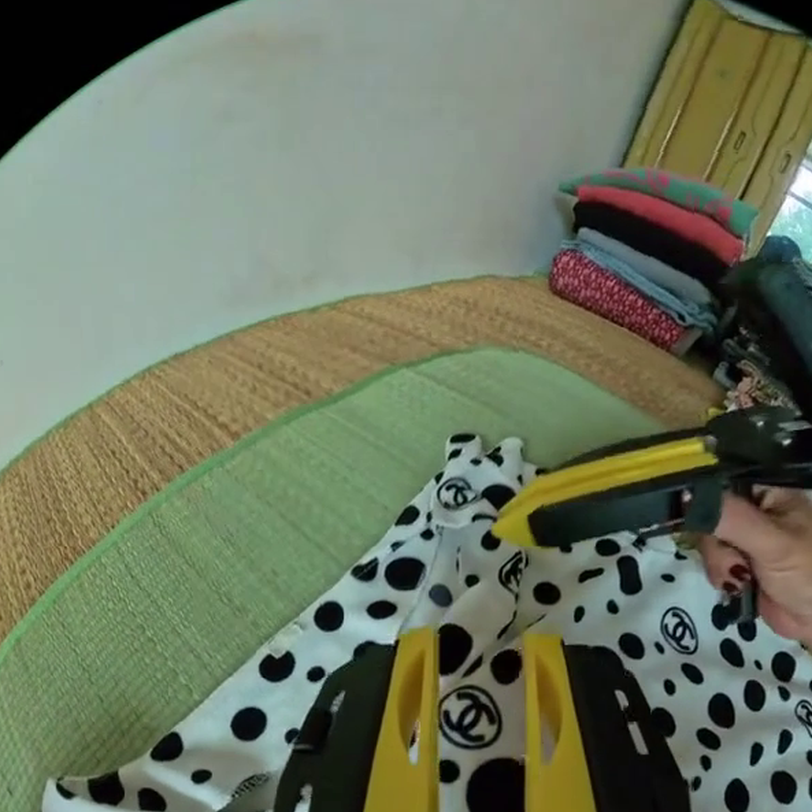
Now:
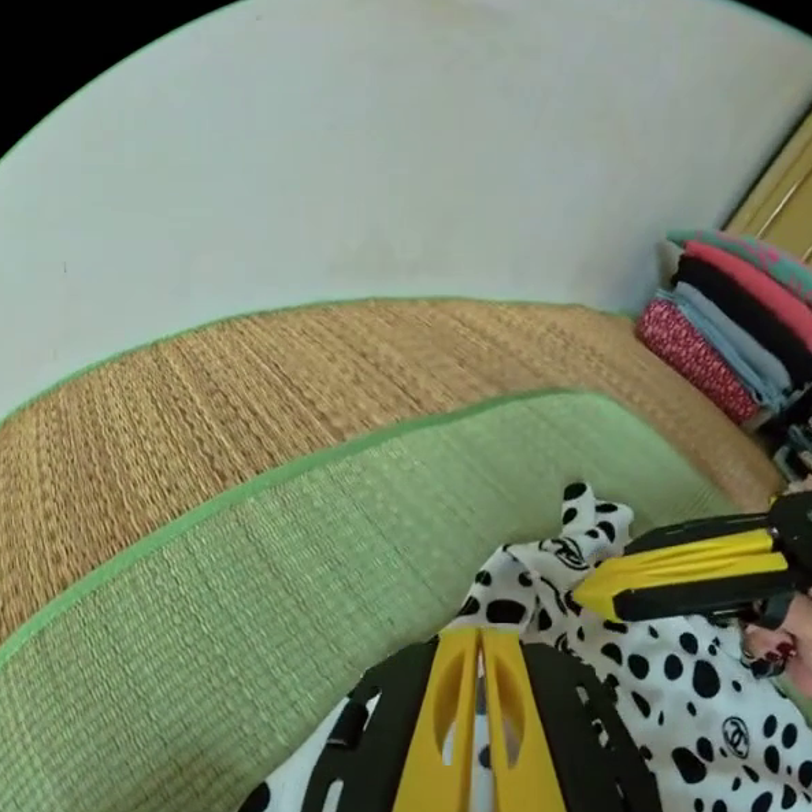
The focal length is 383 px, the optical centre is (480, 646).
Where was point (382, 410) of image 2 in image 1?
[274, 406]
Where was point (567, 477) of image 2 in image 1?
[459, 426]
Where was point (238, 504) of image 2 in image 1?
[155, 510]
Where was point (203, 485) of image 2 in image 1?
[129, 503]
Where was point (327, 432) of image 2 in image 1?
[226, 436]
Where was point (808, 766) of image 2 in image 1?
[783, 658]
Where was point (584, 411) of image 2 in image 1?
[480, 364]
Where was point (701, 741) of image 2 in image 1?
[623, 638]
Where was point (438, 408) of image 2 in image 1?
[326, 393]
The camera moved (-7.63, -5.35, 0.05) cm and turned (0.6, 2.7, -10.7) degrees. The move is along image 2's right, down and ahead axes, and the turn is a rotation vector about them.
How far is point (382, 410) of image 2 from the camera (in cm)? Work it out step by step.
Same point in image 1: (274, 406)
Lens distortion: too large to triangulate
Estimated depth ≈ 27.7 cm
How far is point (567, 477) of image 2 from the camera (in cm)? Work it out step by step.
Same point in image 1: (459, 426)
Lens distortion: too large to triangulate
Estimated depth ≈ 31.9 cm
